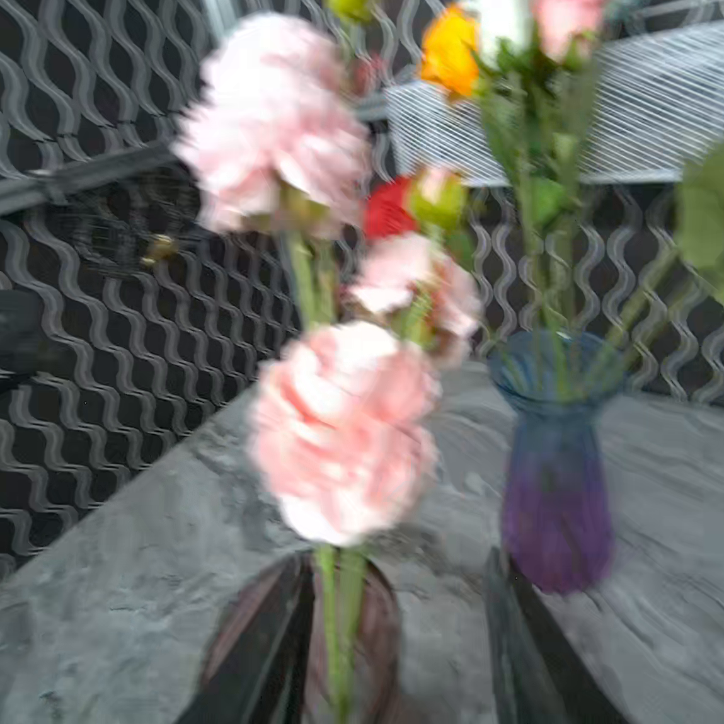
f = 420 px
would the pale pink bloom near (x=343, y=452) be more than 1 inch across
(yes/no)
Yes.

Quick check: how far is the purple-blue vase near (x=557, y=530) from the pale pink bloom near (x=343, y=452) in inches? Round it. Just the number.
12

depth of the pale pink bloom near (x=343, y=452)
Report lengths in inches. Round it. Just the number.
6

